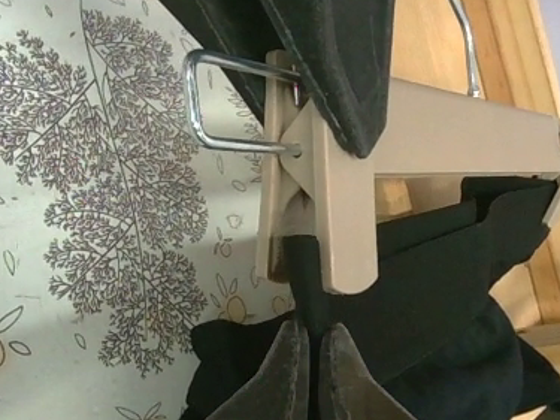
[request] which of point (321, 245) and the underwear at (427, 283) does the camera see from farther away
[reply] It would be the underwear at (427, 283).
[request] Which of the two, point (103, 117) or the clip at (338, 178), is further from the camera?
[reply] It's point (103, 117).
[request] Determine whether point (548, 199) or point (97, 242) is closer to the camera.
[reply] Closer: point (97, 242)
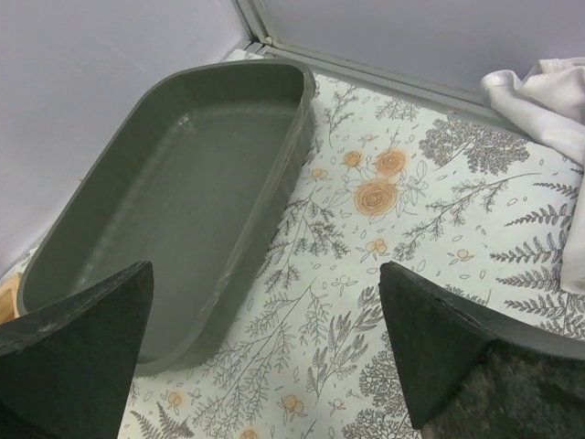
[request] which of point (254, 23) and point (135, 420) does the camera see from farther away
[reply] It would be point (254, 23).
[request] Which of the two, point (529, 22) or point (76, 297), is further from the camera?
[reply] It's point (529, 22).
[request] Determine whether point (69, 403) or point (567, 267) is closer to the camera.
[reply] Closer: point (69, 403)
